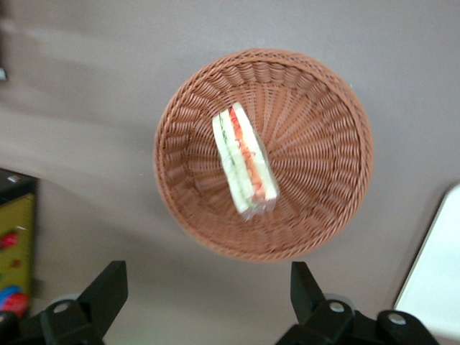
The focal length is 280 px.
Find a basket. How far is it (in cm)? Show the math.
Location: (330, 108)
Endpoints: (181, 222), (347, 87)
Apparent span = sqrt((347 - 181)^2 + (222 - 87)^2) = 214 px
True span ≈ 28.6 cm
Depth = focal length * true span / apparent span = 280 * 28.6 / 214 = 37.4 cm
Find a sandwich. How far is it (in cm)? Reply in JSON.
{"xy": [244, 169], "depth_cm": 32.9}
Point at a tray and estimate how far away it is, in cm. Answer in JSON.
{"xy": [438, 273], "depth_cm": 45.9}
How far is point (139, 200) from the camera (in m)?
0.463
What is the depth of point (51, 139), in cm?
44.5
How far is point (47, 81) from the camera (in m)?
0.421
